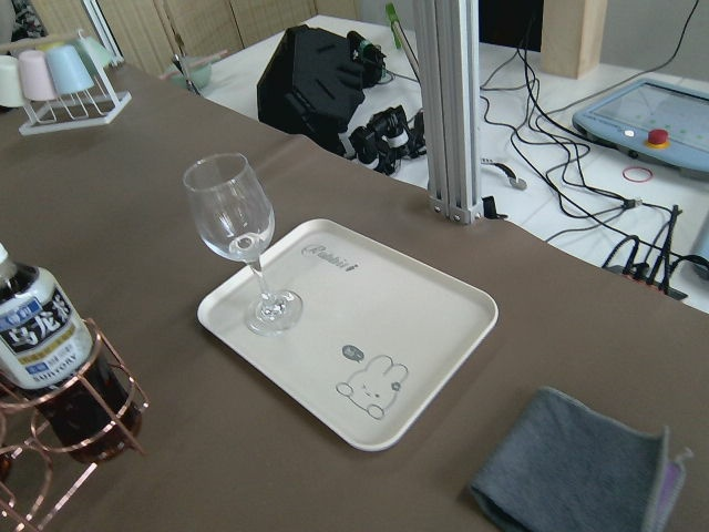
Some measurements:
- Measure how much further back the spot at pixel (182, 169) is relative to the spot at pixel (281, 431).
- By about 42.0 cm.
- Work out how far the spot at pixel (281, 431) is from the spot at pixel (186, 403).
- 11.6 cm
- Depth estimate for the spot at pixel (170, 346), please.
- About 60.3 cm from the camera.
